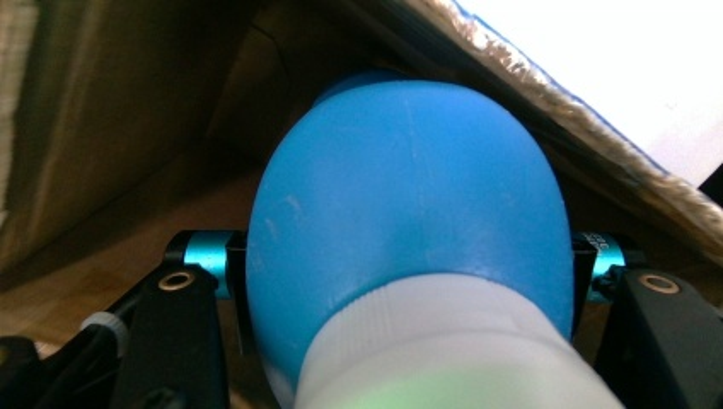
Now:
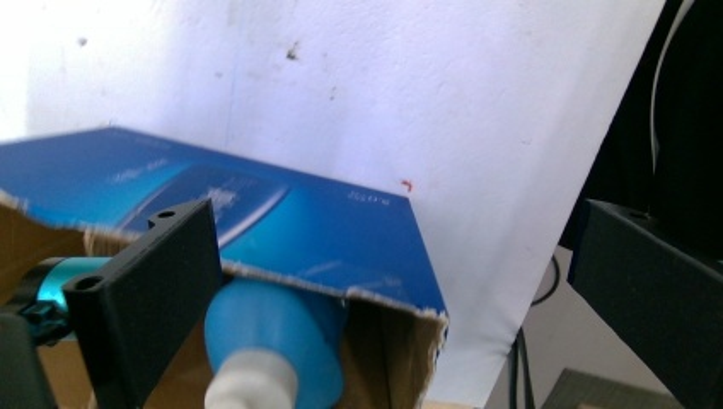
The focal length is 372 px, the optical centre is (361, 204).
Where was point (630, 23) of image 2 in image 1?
out of view
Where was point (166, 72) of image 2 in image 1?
out of view
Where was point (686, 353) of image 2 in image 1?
on the gripper
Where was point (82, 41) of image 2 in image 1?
out of view
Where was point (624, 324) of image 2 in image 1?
on the gripper
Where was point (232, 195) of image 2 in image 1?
out of view
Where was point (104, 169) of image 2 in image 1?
out of view
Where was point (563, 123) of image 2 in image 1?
out of view
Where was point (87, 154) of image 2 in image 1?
out of view
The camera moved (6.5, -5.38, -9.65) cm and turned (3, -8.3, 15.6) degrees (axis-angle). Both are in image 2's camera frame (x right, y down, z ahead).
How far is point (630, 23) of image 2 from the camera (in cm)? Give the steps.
In image 1: out of view, so can't triangulate
Depth by eye ≈ 26.9 cm
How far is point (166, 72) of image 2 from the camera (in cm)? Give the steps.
In image 1: out of view, so can't triangulate
Depth by eye ≈ 28.1 cm
